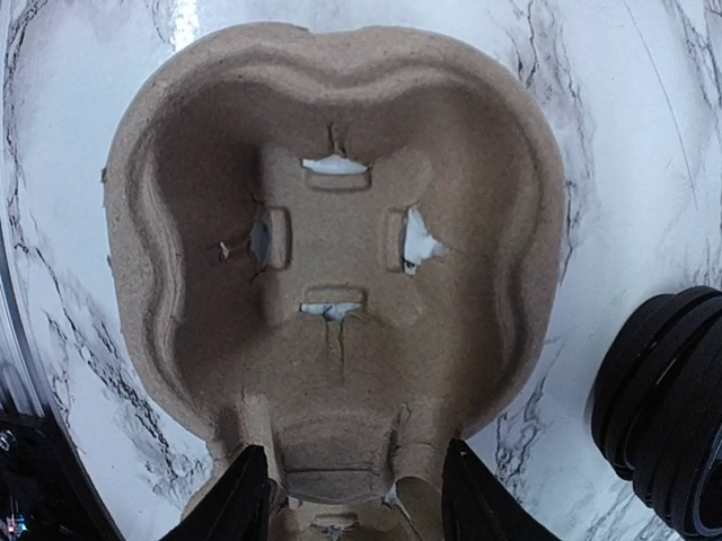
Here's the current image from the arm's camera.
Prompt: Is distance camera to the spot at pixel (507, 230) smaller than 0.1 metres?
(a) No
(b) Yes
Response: (b) Yes

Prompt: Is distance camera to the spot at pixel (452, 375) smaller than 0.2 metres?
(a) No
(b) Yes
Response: (b) Yes

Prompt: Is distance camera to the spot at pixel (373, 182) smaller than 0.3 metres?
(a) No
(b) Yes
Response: (b) Yes

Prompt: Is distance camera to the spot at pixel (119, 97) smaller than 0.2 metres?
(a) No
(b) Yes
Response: (b) Yes

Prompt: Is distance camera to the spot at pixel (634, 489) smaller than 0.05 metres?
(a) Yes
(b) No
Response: (b) No

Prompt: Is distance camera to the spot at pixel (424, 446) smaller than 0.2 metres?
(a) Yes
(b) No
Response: (a) Yes

